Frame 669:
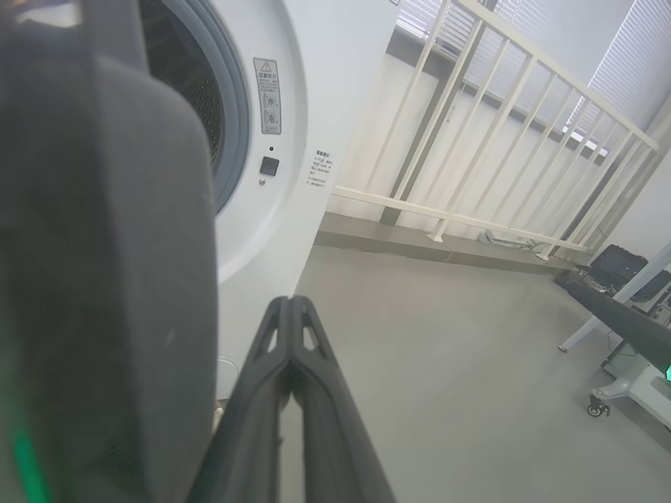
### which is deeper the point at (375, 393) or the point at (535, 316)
point at (535, 316)

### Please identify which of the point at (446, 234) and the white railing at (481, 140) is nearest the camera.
white railing at (481, 140)

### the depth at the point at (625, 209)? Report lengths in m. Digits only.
2.05

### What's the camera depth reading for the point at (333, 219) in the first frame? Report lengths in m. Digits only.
1.50

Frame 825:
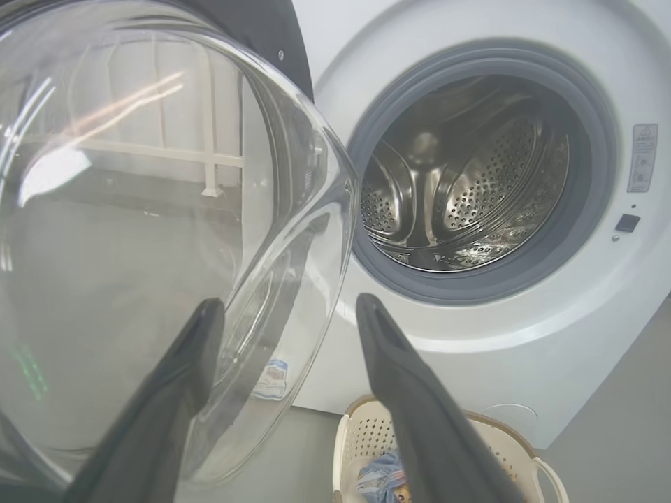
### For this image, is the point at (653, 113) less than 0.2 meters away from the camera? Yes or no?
no

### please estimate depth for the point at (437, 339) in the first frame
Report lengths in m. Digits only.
1.10

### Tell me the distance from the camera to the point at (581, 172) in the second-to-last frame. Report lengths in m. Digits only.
1.82

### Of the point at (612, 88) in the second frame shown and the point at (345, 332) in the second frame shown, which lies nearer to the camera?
point at (612, 88) in the second frame shown

